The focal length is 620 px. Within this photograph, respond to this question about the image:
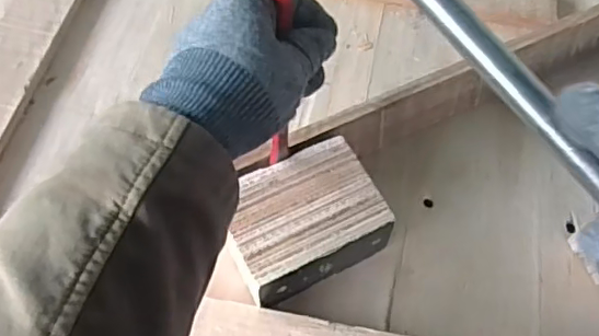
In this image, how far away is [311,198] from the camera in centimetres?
48.0

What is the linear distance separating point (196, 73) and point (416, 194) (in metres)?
0.281

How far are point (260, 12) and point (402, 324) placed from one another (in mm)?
277

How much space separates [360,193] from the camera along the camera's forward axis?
1.590 ft

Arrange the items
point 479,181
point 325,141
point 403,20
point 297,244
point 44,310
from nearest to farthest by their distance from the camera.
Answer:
point 44,310 < point 297,244 < point 325,141 < point 479,181 < point 403,20

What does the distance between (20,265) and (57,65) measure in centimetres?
38.8

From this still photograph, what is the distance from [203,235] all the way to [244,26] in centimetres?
11.6

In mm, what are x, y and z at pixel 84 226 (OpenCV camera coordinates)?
(-96, 26, 281)

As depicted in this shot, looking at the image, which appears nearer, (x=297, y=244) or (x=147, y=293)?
(x=147, y=293)

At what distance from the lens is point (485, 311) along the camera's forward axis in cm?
49.8

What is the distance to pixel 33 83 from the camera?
0.594 m

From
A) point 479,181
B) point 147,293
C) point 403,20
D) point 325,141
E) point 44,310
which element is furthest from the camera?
point 403,20

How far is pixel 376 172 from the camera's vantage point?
0.559 m

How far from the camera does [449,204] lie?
548 mm

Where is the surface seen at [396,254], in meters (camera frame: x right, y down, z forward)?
(0.083, 0.073, 0.520)

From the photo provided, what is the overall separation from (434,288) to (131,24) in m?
0.404

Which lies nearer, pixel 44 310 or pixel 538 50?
pixel 44 310

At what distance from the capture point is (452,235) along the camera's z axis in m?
0.531

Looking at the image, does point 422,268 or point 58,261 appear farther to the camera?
point 422,268

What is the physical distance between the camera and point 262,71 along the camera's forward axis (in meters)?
0.334

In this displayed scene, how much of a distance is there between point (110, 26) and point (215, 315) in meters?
0.335

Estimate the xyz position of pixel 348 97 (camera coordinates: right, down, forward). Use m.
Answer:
(0.048, -0.068, 0.595)

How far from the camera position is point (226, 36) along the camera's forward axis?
339 millimetres
